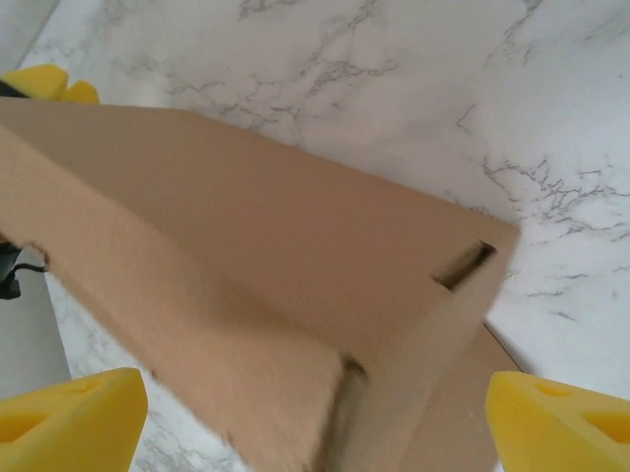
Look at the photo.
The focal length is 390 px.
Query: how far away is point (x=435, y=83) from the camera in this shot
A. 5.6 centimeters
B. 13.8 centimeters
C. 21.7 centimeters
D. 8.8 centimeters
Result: C. 21.7 centimeters
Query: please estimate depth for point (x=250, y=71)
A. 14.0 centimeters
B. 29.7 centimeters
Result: B. 29.7 centimeters
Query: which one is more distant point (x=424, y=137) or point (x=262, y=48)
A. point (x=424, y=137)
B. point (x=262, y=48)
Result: B. point (x=262, y=48)
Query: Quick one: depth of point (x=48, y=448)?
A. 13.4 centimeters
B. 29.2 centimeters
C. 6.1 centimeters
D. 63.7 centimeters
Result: C. 6.1 centimeters
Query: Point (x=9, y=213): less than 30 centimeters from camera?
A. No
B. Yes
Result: B. Yes
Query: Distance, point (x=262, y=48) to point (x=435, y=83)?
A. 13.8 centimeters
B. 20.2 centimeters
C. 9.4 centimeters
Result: A. 13.8 centimeters
